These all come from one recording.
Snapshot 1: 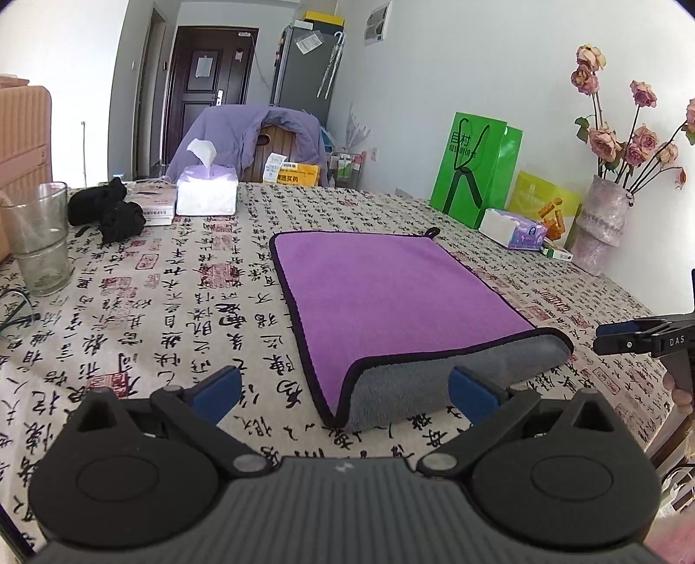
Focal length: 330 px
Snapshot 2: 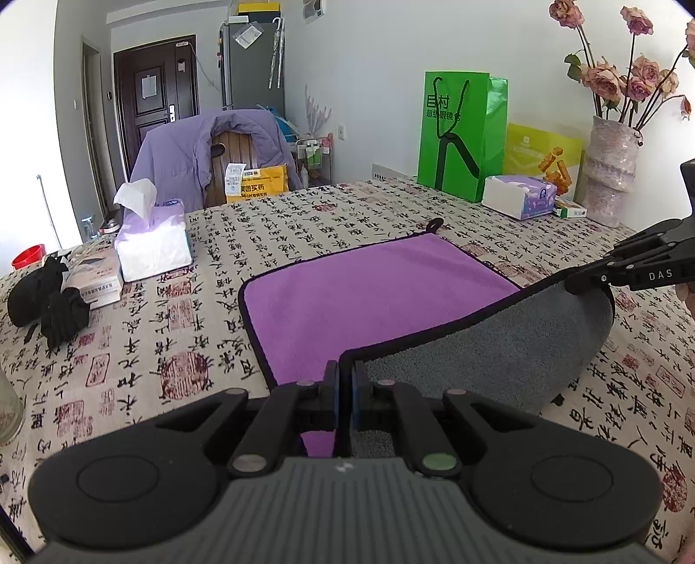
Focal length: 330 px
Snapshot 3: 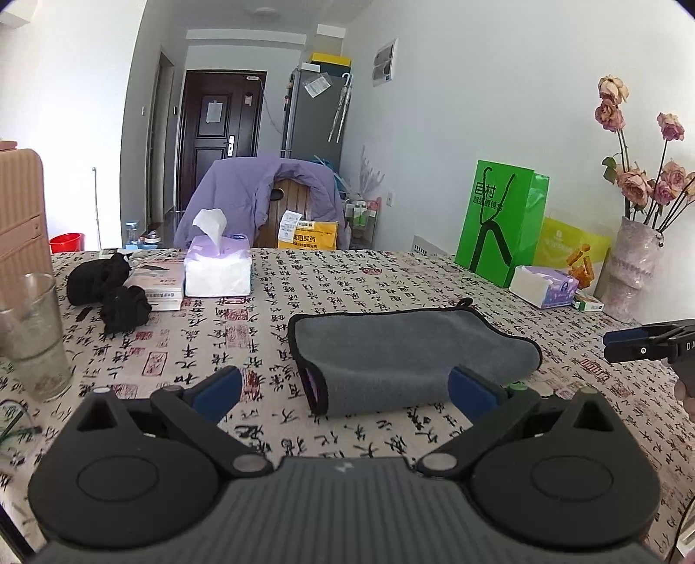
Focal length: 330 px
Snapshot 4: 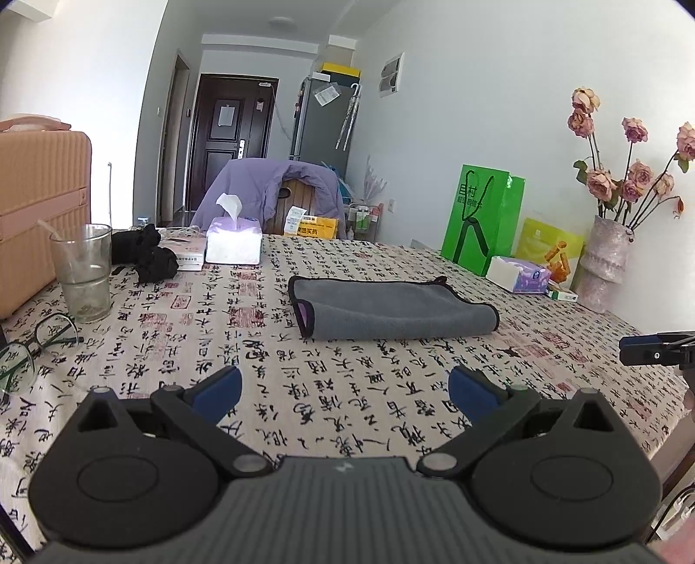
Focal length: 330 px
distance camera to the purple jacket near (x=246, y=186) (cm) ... 113.0
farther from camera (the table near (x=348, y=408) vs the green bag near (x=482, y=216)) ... green bag
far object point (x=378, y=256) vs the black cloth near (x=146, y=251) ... point (x=378, y=256)
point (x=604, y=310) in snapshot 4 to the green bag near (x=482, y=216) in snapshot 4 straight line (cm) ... 43.7
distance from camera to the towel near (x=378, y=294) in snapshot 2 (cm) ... 33.9
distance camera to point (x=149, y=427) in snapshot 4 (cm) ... 7.9
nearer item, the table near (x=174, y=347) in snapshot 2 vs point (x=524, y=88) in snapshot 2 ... table near (x=174, y=347) in snapshot 2
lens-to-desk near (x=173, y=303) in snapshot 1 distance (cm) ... 28.7
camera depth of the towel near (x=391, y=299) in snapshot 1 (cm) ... 36.6
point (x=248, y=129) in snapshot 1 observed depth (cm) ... 99.5
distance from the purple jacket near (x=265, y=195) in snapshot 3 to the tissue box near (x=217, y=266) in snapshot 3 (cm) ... 64.1
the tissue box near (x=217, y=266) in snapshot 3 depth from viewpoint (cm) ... 45.0
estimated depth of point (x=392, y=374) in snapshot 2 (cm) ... 17.5
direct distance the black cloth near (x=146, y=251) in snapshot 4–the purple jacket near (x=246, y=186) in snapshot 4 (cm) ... 75.6
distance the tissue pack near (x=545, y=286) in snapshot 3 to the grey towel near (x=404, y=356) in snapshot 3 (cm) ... 39.7
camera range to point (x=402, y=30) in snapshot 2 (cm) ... 109.7
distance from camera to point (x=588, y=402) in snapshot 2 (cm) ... 20.6
